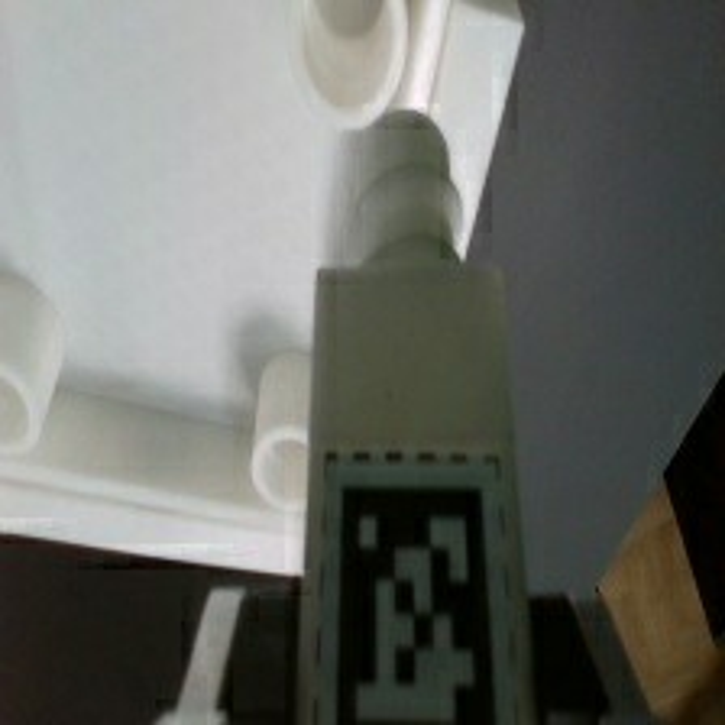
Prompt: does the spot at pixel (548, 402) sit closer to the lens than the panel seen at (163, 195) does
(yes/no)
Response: No.

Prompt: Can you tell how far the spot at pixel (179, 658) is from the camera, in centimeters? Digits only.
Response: 33.2

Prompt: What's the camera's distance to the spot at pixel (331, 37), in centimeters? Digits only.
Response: 16.0

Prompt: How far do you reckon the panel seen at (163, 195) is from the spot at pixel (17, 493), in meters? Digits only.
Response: 0.103

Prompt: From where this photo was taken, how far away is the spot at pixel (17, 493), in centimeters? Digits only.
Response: 21.9

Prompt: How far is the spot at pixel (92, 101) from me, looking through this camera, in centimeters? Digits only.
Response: 17.5

